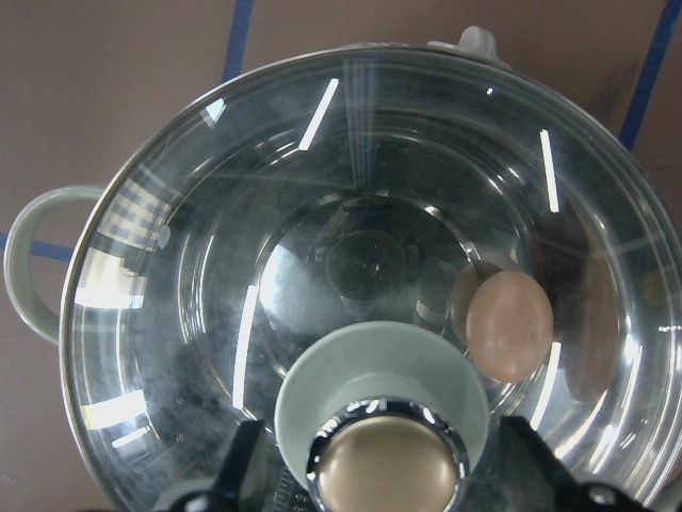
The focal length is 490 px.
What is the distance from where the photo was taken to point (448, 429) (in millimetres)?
139

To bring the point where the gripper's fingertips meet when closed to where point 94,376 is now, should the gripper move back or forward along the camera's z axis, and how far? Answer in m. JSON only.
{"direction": "forward", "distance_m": 0.032}

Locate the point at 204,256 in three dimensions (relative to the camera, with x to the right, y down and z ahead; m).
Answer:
(-0.072, 0.002, 0.246)

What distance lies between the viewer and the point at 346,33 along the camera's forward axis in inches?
11.40

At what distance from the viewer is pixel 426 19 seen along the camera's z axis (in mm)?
287

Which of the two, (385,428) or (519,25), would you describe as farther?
(519,25)

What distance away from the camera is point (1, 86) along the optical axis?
0.30 meters

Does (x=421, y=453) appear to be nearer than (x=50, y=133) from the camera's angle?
Yes

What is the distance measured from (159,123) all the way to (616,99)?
277 millimetres

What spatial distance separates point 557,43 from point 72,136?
0.30 m

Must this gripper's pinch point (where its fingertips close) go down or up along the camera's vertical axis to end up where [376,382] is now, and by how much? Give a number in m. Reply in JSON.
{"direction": "up", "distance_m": 0.020}

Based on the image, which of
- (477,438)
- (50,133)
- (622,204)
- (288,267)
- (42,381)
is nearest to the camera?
(477,438)

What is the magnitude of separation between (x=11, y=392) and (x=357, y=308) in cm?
25.6

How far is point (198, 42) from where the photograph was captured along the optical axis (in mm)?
292

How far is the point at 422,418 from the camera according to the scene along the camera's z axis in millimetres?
137

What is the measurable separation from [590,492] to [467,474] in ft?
0.13

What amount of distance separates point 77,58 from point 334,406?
0.886 ft

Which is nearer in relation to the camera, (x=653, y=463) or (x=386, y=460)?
(x=386, y=460)

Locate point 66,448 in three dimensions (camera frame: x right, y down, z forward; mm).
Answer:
(-202, 141, 352)

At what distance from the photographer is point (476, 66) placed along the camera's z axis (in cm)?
17.4

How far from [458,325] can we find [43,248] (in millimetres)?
269

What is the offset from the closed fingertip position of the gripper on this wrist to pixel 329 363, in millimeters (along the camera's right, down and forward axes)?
(-17, -24, 3)

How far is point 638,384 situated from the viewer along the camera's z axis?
0.20 meters

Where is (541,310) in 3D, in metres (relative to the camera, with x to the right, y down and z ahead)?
(0.097, 0.029, 0.246)

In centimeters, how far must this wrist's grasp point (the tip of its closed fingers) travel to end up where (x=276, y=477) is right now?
5.7

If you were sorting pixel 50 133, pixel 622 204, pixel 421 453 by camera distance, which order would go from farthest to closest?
pixel 50 133 → pixel 622 204 → pixel 421 453

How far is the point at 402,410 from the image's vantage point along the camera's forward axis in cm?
13.8
